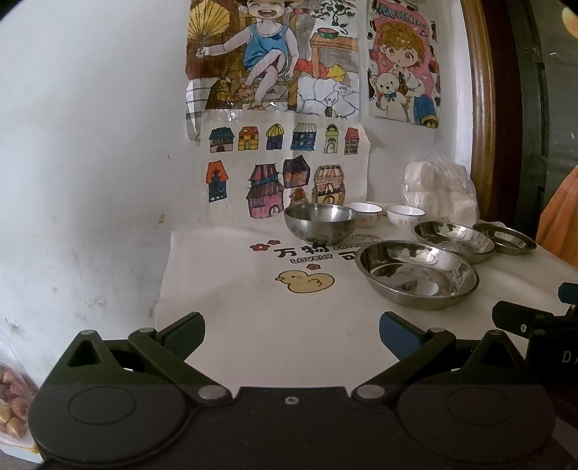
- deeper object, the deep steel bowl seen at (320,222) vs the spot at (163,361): the deep steel bowl seen at (320,222)
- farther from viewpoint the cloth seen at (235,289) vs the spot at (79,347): the cloth seen at (235,289)
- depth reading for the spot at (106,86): 0.35 m
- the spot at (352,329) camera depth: 0.25 m
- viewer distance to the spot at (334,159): 0.57 m
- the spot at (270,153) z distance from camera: 0.52 m
